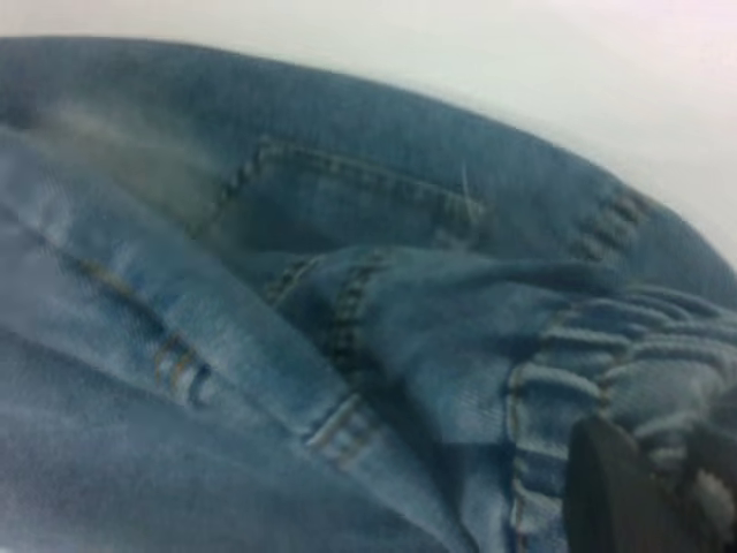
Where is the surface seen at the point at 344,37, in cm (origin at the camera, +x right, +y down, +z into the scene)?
(-0.8, -11.4, 32.5)

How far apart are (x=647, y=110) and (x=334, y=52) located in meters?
0.145

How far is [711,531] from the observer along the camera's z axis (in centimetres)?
9.1

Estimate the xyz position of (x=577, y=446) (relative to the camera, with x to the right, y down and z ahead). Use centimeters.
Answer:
(3.7, 2.8, 12.0)

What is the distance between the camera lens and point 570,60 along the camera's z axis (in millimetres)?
268

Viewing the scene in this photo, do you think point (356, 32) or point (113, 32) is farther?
point (113, 32)

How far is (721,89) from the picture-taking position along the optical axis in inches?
9.40

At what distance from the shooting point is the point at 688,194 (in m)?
0.238

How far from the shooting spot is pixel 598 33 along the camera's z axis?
264 millimetres

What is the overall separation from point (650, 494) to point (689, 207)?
0.165 meters

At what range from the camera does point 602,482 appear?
0.337 ft

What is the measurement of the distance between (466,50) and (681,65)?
0.275 feet

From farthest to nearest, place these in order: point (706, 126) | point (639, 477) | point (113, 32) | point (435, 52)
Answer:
point (113, 32)
point (435, 52)
point (706, 126)
point (639, 477)

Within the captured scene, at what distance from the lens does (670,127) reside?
0.245 metres

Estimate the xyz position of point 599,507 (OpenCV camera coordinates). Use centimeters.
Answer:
(3.4, 3.2, 10.0)

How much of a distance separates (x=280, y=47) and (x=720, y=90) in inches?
7.82

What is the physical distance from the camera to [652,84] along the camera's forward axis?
0.251 m

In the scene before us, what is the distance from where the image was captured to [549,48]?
0.895 feet

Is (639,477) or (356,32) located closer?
(639,477)

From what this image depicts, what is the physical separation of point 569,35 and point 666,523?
22.1cm

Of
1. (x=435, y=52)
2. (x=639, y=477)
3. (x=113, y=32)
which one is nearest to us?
(x=639, y=477)

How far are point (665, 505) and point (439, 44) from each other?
0.792 feet

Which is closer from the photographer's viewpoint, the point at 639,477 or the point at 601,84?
the point at 639,477
